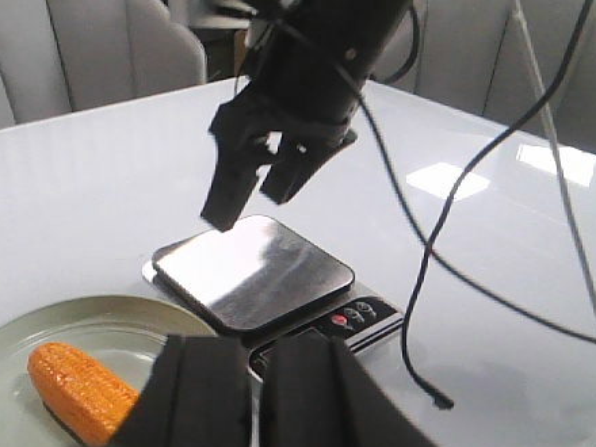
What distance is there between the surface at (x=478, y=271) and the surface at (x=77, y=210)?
The distance from the surface at (x=478, y=271) to the surface at (x=77, y=210) is 42.7 cm.
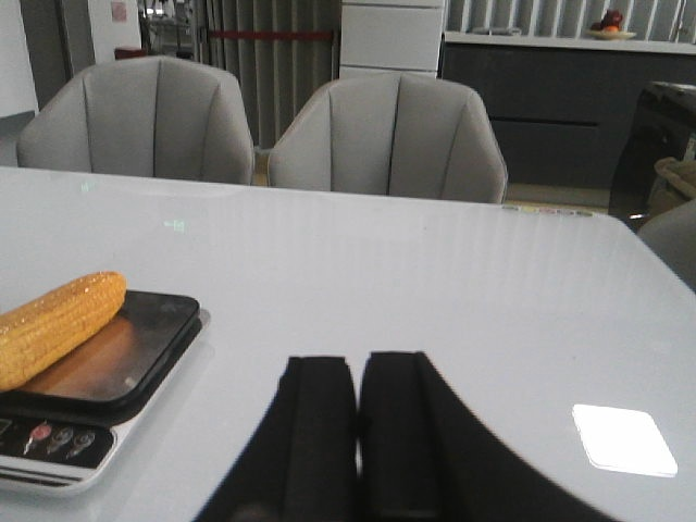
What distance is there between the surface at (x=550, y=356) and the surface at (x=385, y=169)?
The distance from the surface at (x=550, y=356) to the surface at (x=385, y=169) is 76.5 cm.
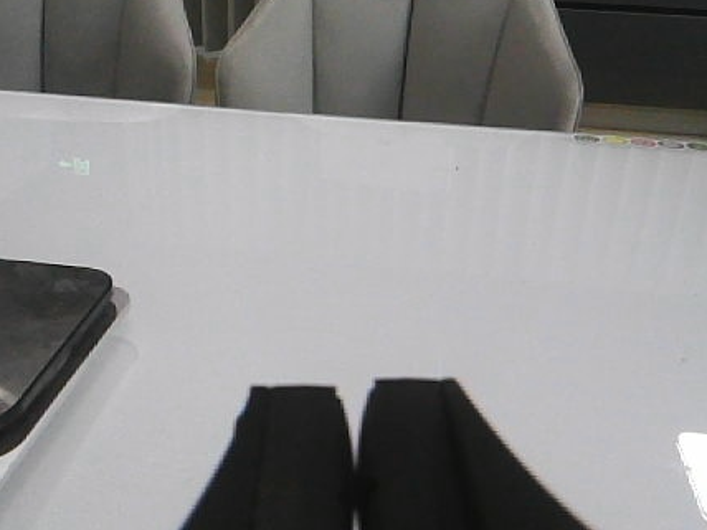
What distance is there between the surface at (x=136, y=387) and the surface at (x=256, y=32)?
The distance from the surface at (x=136, y=387) to the surface at (x=256, y=32) is 77.1 cm.
